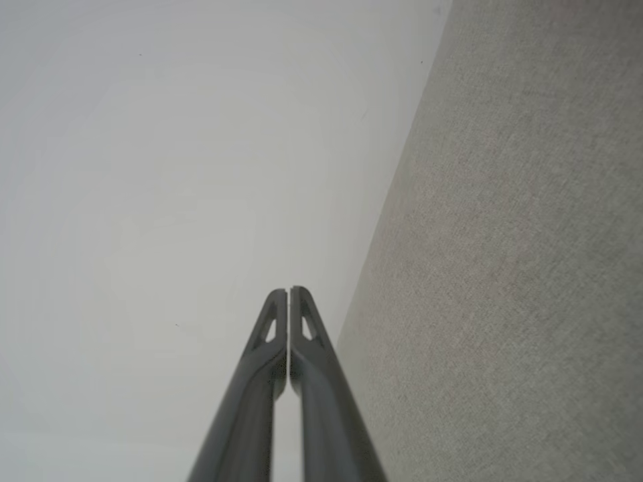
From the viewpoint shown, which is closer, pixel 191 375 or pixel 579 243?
pixel 579 243

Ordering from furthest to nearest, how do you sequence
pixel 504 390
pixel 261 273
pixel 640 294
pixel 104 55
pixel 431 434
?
pixel 261 273
pixel 104 55
pixel 431 434
pixel 504 390
pixel 640 294

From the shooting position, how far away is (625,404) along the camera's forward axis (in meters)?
0.14

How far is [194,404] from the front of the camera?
2.599 feet

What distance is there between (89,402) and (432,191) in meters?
0.88

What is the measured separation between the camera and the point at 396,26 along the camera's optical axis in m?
0.50

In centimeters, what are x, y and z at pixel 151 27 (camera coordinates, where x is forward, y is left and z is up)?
(41.7, 22.9, 29.0)

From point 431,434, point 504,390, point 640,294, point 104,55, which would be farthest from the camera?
point 104,55

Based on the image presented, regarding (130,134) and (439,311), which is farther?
(130,134)

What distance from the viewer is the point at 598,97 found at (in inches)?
6.38

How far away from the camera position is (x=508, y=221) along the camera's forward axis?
20.4cm

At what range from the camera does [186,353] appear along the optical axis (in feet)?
2.32

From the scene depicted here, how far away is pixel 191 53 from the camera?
456 mm

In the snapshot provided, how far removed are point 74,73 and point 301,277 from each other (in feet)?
1.66

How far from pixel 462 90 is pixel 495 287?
164 millimetres

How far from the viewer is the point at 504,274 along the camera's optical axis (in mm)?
202

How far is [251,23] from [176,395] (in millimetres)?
793

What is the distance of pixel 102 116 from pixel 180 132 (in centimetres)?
11.5

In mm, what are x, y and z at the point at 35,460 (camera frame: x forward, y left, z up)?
(731, 719, -558)

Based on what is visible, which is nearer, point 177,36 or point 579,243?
point 579,243

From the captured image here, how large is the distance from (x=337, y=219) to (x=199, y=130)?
291mm

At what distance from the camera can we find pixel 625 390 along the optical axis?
13.8 cm

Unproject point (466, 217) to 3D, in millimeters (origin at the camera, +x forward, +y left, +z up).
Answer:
(242, -100, 16)
